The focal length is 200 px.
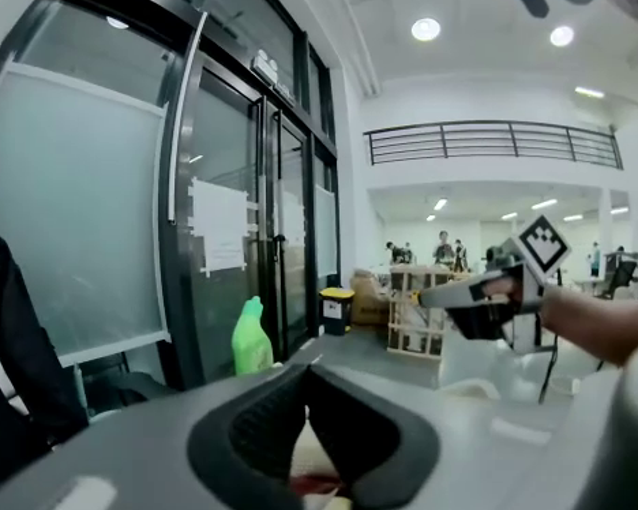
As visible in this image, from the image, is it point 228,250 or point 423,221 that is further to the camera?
point 423,221

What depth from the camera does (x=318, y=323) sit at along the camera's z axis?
8.100 feet

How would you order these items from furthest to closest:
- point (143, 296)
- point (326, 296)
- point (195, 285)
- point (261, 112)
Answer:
point (326, 296) > point (261, 112) > point (195, 285) > point (143, 296)

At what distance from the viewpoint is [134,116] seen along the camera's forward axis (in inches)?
27.77

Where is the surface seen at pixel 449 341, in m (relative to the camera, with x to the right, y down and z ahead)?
(1.564, 1.012, 2.139)

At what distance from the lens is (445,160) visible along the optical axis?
12.091 feet

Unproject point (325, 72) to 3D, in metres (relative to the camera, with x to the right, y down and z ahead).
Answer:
(0.176, -3.506, 3.251)

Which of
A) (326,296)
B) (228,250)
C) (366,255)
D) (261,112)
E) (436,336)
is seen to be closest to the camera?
(228,250)

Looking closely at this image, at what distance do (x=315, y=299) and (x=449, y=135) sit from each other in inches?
166.81

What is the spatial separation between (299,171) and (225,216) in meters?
1.256

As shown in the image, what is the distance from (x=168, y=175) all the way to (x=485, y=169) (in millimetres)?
4943

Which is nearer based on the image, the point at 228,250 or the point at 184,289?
the point at 184,289

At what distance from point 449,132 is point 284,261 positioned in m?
4.334

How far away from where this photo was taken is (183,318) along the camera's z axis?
2.982 ft

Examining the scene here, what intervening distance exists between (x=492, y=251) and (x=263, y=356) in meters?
0.382

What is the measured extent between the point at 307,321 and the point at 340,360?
65.9cm

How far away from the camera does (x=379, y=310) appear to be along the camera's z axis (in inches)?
104.02

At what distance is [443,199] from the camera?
4.454 meters

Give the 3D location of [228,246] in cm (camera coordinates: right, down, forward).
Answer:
(-60.5, -6.3, 129.9)

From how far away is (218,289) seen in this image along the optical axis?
4.011 feet

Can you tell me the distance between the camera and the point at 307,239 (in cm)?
238.3

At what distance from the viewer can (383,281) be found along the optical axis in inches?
121.13
